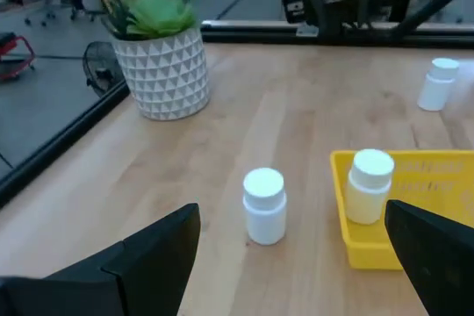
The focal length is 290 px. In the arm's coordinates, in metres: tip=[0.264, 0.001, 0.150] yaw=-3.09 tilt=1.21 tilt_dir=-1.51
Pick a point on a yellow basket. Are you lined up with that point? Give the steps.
Yellow basket: pixel (450, 181)
Where the gripper would land, going straight down: below the image
Gap right in the image: about 0.179 m
Gap up in the image: about 0.137 m
Image right, in the arm's axes = (cos(yaw), sin(yaw)) = (cos(-3.09), sin(-3.09)) = (-0.999, -0.052)
Image up, in the arm's axes = (-sin(yaw), cos(yaw)) = (0.052, -0.999)
Move = gap right * image right + gap up * image up = 0.179 * (-0.999, -0.052) + 0.137 * (0.052, -0.999) = (-0.172, -0.146) m
Goal = tip + move = (0.264, 0.001) + (-0.172, -0.146) = (0.092, -0.145) m
Distance to move = sqrt((-0.172)^2 + (-0.146)^2) = 0.226 m
Lined up (within 0.02 m)? 0.226 >= 0.02, so no
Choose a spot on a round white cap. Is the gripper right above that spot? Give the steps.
Round white cap: pixel (372, 163)
Where the gripper would land, going straight down: below the image
Gap right in the image: about 0.082 m
Gap up in the image: about 0.116 m
Image right, in the arm's axes = (cos(yaw), sin(yaw)) = (cos(-3.09), sin(-3.09)) = (-0.999, -0.052)
Image up, in the arm's axes = (-sin(yaw), cos(yaw)) = (0.052, -0.999)
Move = gap right * image right + gap up * image up = 0.082 * (-0.999, -0.052) + 0.116 * (0.052, -0.999) = (-0.076, -0.120) m
Goal = tip + move = (0.264, 0.001) + (-0.076, -0.120) = (0.188, -0.119) m
Distance to move = sqrt((-0.076)^2 + (-0.120)^2) = 0.142 m
Lined up (within 0.02 m)? 0.142 >= 0.02, so no
